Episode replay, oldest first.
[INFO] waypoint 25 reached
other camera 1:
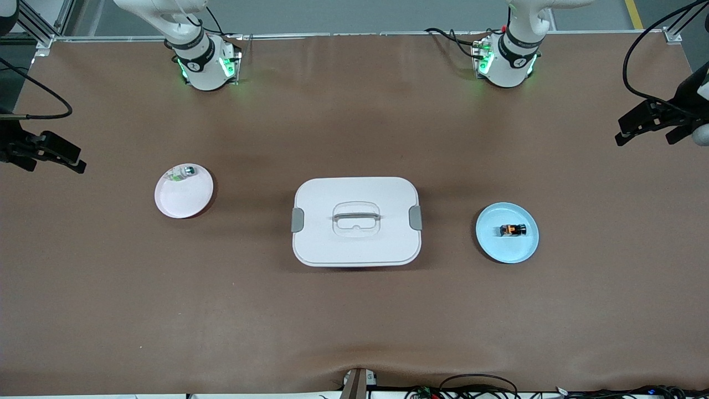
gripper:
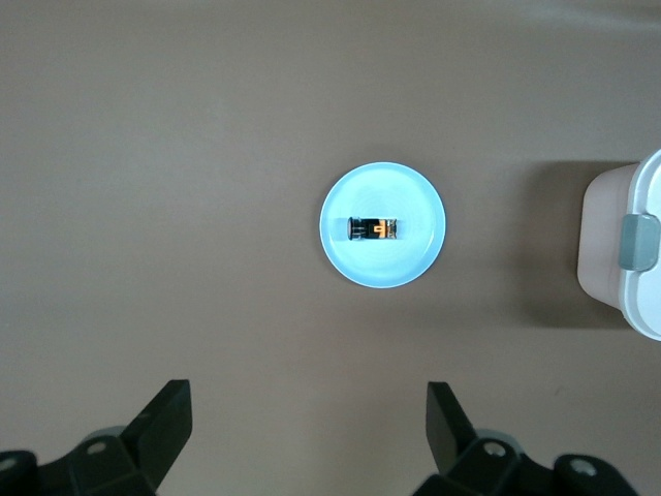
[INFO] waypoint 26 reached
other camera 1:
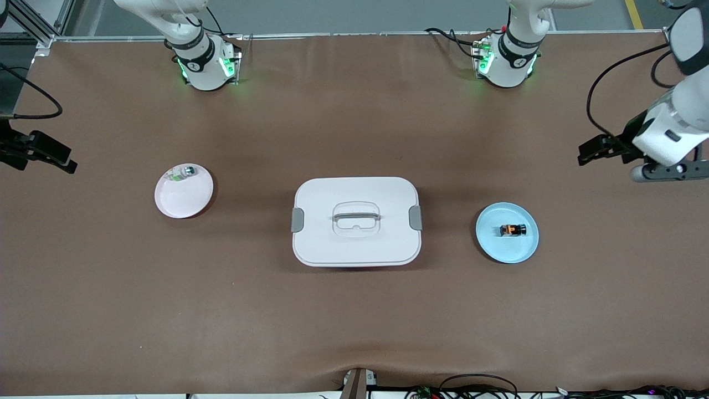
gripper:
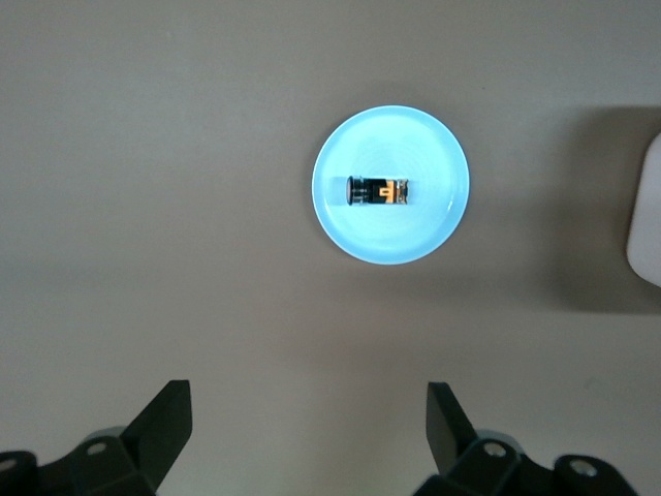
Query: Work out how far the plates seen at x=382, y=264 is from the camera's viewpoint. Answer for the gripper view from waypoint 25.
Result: 61.0 centimeters
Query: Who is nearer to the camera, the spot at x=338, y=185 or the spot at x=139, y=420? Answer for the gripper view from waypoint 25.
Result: The spot at x=139, y=420
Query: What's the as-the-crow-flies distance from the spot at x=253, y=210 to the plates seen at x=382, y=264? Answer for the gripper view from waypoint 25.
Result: 21.2 centimeters
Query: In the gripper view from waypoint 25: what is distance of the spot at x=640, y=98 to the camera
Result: 59.4 centimeters
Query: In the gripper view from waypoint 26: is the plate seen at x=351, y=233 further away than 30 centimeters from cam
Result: Yes
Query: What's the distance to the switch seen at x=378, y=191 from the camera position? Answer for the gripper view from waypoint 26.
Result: 45.0 centimeters
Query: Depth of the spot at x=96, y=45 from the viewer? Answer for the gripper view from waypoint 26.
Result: 45.8 centimeters
